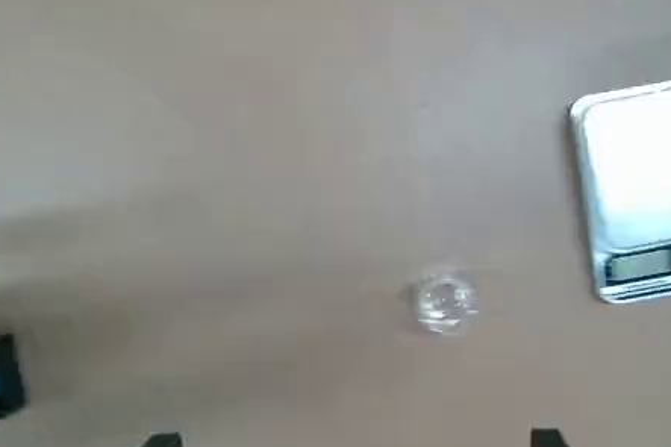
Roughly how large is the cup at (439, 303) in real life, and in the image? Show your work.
Real size: about 6.2 cm
Endpoints: (414, 303), (476, 303)
Apparent size = 476 - 414 = 62 px
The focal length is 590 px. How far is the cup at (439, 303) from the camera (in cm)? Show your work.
Distance from the camera = focal length * real size / apparent size = 590 * 6.2 / 62 = 59.0 cm
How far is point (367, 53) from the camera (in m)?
0.562
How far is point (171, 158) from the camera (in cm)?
56.8
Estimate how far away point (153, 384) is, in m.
0.587
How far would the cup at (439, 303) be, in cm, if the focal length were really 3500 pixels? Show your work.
Distance from the camera = focal length * real size / apparent size = 3500 * 6.2 / 62 = 350.0 cm
